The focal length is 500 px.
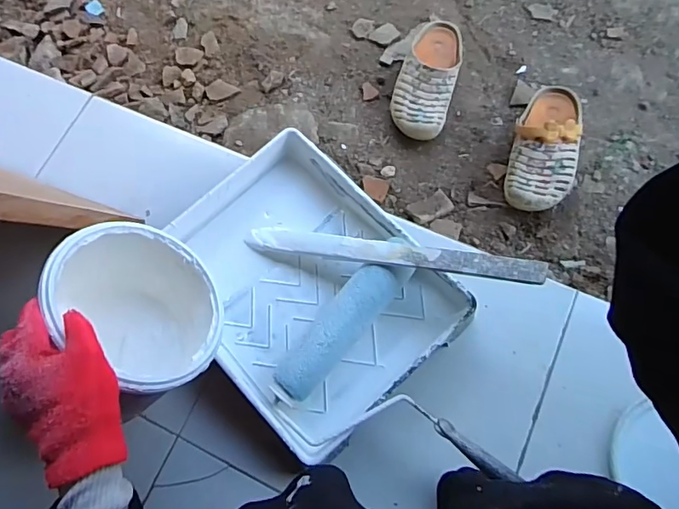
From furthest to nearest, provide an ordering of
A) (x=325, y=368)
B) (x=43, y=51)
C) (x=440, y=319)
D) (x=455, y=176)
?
(x=43, y=51) > (x=455, y=176) > (x=440, y=319) > (x=325, y=368)

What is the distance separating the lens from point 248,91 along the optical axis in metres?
0.946

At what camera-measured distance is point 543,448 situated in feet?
2.080

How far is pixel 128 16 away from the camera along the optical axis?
39.85 inches

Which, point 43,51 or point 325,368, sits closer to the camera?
point 325,368

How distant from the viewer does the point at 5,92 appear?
81.2 centimetres

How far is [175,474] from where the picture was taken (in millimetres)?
621

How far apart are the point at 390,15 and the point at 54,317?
85.7 cm

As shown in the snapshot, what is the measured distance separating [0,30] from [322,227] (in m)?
0.872

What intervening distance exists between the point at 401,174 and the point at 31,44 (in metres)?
0.821

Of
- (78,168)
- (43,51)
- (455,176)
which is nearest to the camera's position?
(78,168)

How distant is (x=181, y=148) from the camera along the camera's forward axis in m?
0.776

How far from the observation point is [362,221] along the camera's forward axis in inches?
26.95

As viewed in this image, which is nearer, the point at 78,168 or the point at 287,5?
the point at 78,168

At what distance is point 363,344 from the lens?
0.639m

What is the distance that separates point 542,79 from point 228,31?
23.88 inches

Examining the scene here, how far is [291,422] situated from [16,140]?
2.098 ft

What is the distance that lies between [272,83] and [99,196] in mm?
391

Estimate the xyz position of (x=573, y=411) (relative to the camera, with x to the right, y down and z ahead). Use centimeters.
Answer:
(28.5, 19.2, 63.0)

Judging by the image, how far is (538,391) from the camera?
649 mm

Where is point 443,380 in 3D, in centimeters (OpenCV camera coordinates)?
(13.8, 16.8, 67.9)

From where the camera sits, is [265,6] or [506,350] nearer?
[506,350]

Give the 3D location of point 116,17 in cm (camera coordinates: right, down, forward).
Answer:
(-46.9, -49.8, 101.4)
